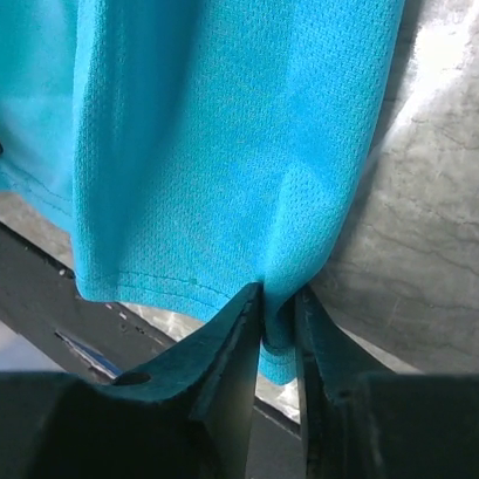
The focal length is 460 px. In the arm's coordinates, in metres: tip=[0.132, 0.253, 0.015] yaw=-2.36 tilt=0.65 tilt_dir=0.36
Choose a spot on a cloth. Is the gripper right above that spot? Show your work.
Cloth: pixel (182, 109)
Spot straight below the gripper: (277, 296)
Offset right in the image ≈ -0.033 m
Offset up in the image ≈ 0.054 m
Image right, in the arm's axes = (cos(yaw), sin(yaw)) = (cos(-2.36), sin(-2.36)) = (-0.710, -0.704)
Image up, in the arm's axes = (-sin(yaw), cos(yaw)) = (0.704, -0.710)
Move = offset right × image right + offset up × image up = -0.033 × (-0.710, -0.704) + 0.054 × (0.704, -0.710) = (0.061, -0.015) m
Goal = tip + move = (0.132, 0.253) + (0.061, -0.015) = (0.193, 0.238) m
Length of the move = √(0.061² + (-0.015)²) = 0.063 m
Lined up (within 0.02 m)? 0.063 ≥ 0.02, so no
